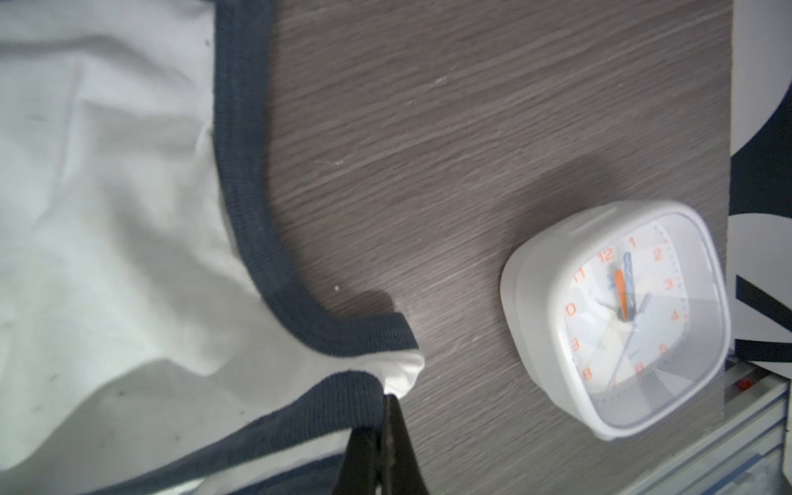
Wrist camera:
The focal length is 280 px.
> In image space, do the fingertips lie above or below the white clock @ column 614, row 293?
The fingertips appear below the white clock @ column 614, row 293 in the camera image.
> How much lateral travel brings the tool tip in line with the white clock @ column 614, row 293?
Taken left-right from the claw, the white clock @ column 614, row 293 is located 10.9 cm to the right.
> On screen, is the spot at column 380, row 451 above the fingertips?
No.
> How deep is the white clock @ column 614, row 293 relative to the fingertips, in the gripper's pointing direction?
Along the gripper's pointing direction, the white clock @ column 614, row 293 lies ahead of the fingertips by 4.2 cm.
